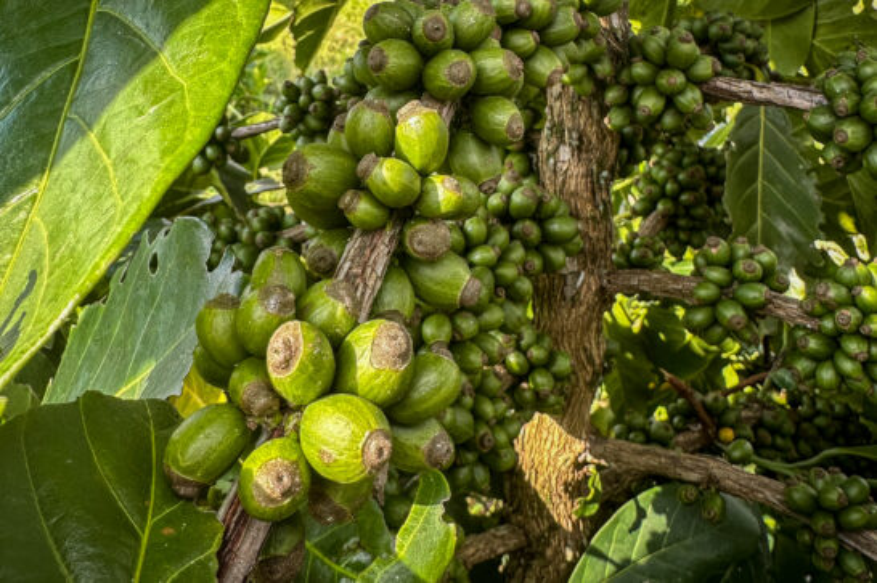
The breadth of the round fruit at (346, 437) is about 1.3 centimetres.
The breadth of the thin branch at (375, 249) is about 0.8 centimetres.
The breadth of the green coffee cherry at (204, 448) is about 1.0 centimetres.
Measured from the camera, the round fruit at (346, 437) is 16.4 centimetres away.
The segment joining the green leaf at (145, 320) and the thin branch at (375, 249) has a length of 6.6 centimetres.
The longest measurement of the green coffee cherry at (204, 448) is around 1.6 centimetres.
